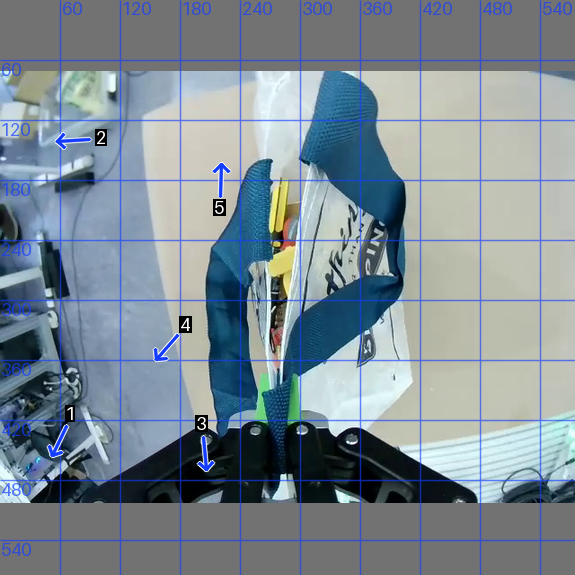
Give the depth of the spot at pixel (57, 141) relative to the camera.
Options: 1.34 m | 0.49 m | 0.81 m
1.34 m
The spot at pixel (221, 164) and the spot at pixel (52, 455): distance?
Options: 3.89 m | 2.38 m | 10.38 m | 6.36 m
2.38 m
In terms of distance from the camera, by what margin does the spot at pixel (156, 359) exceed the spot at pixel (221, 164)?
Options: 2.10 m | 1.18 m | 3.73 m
1.18 m
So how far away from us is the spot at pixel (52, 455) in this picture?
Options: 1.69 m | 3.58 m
1.69 m
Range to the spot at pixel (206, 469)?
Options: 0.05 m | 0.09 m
0.09 m
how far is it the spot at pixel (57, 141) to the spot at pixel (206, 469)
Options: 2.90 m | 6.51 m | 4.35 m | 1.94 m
1.94 m
